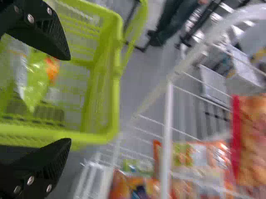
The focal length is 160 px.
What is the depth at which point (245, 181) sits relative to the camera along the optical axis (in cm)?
25.3

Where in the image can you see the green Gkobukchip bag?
(37,78)

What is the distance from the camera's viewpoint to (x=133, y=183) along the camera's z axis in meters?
0.41

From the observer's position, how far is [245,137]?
11.15 inches

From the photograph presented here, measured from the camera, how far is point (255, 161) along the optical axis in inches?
9.83
